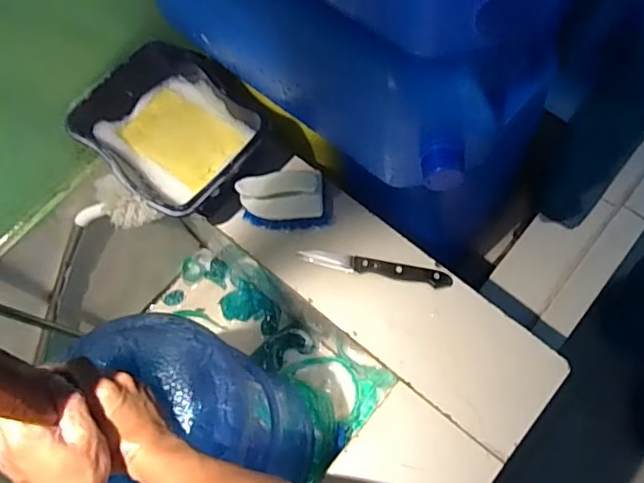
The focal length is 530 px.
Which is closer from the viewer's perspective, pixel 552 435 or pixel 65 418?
pixel 65 418

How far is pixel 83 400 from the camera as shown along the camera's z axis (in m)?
0.47

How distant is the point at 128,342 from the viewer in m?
0.60

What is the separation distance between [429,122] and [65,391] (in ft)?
1.29

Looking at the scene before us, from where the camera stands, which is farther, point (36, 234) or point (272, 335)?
point (272, 335)

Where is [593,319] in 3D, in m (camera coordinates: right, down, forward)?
(0.705, 0.203, 1.294)

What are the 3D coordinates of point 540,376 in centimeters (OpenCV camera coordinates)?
(24.1, 14.9, 55.1)

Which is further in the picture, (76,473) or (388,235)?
(388,235)

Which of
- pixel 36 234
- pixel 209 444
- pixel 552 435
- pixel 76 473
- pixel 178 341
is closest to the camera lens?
pixel 76 473

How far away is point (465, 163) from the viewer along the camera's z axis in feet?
1.56

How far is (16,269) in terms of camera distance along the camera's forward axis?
0.73 m

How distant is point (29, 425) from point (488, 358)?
0.44 m

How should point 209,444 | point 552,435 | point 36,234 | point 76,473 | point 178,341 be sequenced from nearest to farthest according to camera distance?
1. point 76,473
2. point 209,444
3. point 178,341
4. point 36,234
5. point 552,435

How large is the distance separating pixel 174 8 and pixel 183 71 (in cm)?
12.1

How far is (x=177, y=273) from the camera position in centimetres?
104.5

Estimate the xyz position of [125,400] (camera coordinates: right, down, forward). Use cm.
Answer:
(-17.9, 14.9, 50.4)

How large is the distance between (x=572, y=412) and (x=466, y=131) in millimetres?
1168

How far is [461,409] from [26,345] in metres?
0.63

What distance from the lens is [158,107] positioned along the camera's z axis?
700mm

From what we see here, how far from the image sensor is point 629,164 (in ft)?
2.62

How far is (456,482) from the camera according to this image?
0.53 metres

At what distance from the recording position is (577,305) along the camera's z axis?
2.362ft

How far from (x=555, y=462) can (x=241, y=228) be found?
1.17 metres
